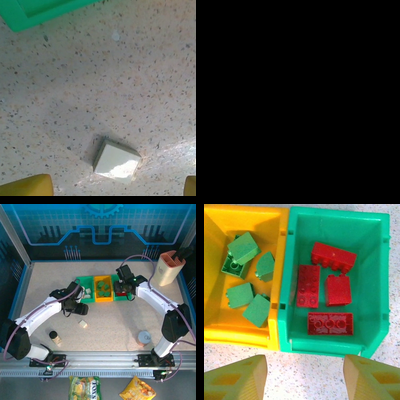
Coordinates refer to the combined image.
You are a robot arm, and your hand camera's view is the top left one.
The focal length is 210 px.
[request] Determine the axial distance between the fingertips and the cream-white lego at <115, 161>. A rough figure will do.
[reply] 8 centimeters along the approach axis.
